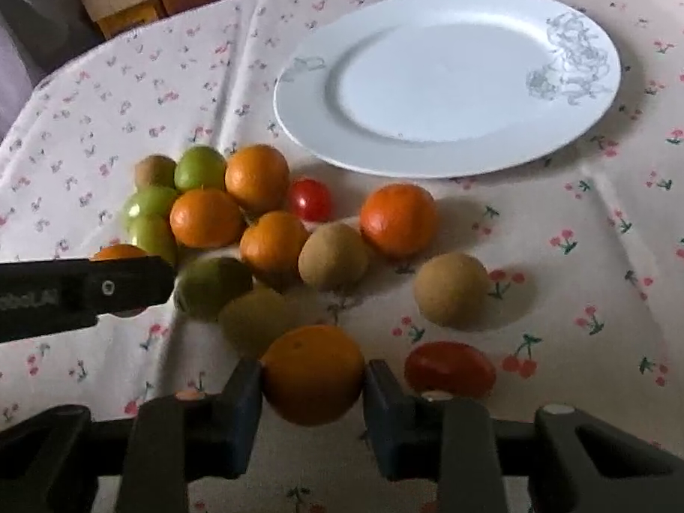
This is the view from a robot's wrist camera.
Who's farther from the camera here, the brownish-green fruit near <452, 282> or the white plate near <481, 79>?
the white plate

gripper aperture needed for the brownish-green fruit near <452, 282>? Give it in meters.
0.026 m

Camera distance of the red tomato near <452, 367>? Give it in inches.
6.8 in

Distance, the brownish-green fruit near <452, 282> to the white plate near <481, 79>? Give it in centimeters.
16.0 cm

